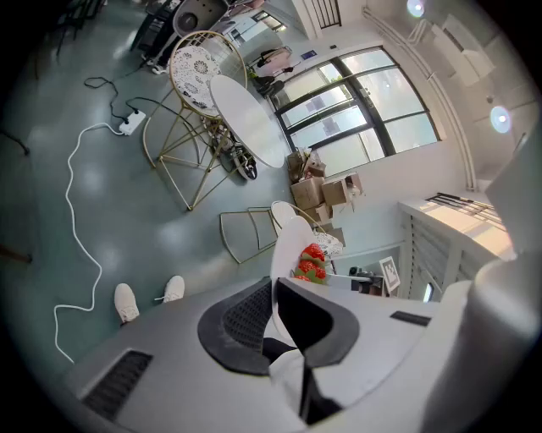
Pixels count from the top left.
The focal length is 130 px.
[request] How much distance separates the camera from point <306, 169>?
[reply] 2795 millimetres, roughly.
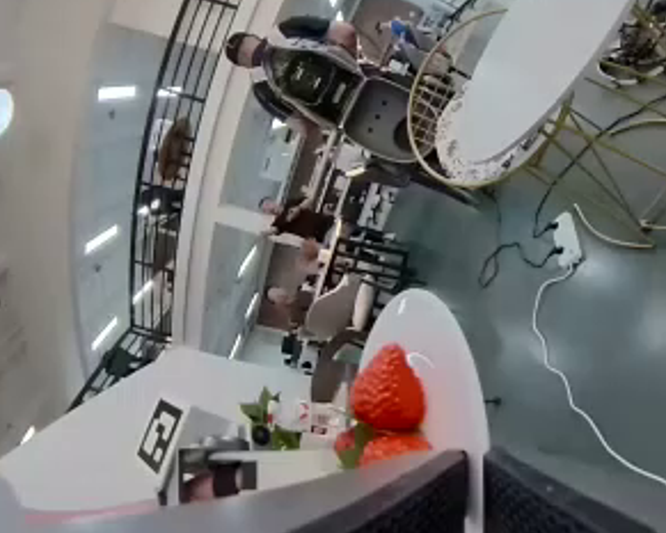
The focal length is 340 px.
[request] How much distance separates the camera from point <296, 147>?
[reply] 4951 millimetres, roughly.
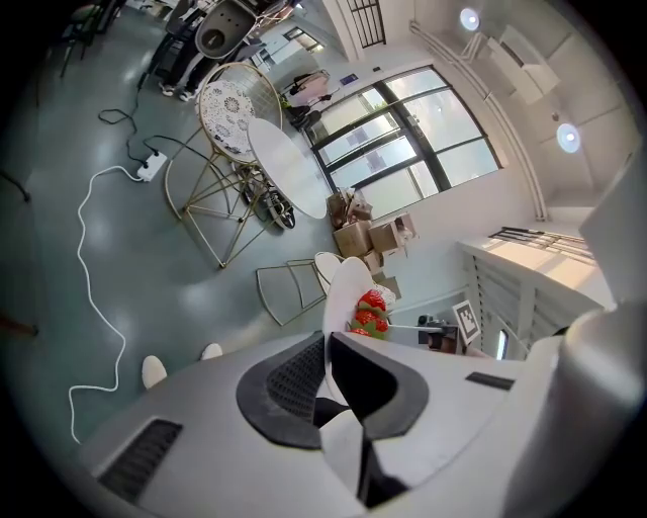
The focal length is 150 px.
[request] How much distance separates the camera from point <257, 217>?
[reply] 1226 millimetres, roughly.
